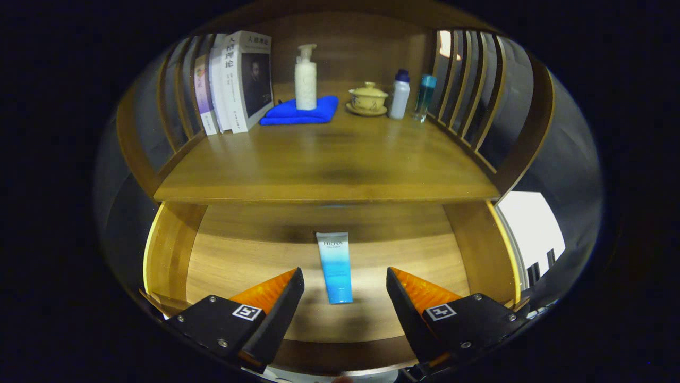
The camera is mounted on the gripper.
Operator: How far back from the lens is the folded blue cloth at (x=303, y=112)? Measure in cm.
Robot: 27.4cm
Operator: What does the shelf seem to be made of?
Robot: The shelf seems to be made of wood.
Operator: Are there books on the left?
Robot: Yes, a few books stand upright on the left side of the shelf.
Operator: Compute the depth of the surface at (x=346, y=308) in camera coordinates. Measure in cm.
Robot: 19.3cm
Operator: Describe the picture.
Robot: A two-jawed gripper reaches toward a blue tube in an open wooden drawer, below a shelf holding books, bottles, a blue cloth and a lidded cup.
